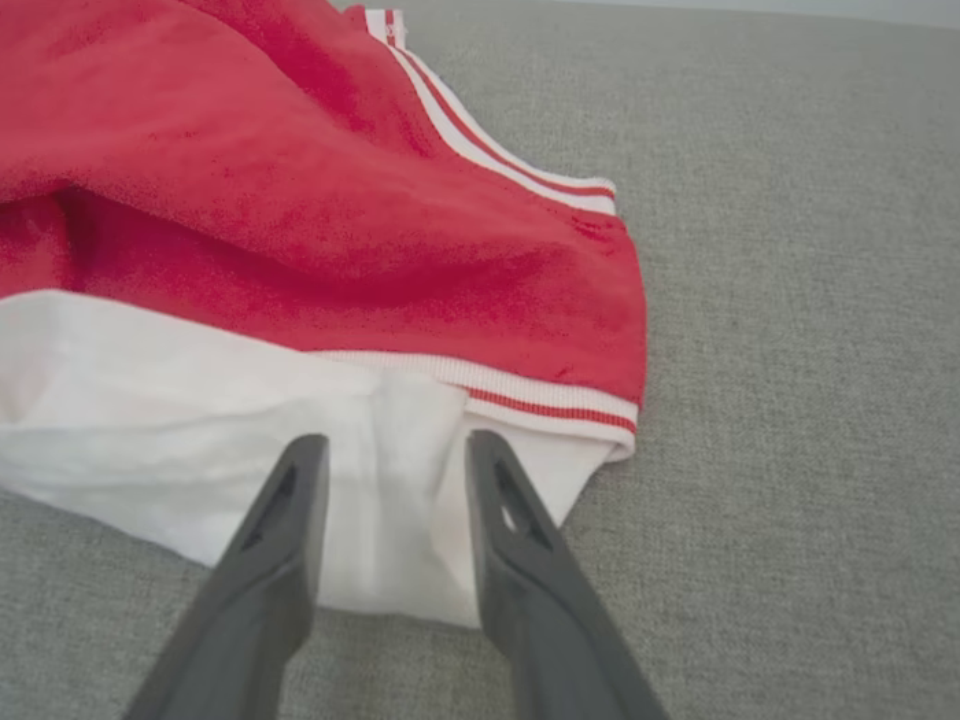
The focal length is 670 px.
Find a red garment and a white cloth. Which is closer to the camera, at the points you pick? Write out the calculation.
Red garment: at (184, 141), depth ≈ 18.9 cm
White cloth: at (118, 409), depth ≈ 16.1 cm
Compare the depths: 16.1 < 18.9
Answer: white cloth
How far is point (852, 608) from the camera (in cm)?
14.4
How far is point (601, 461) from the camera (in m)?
0.161
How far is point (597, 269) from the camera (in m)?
0.187
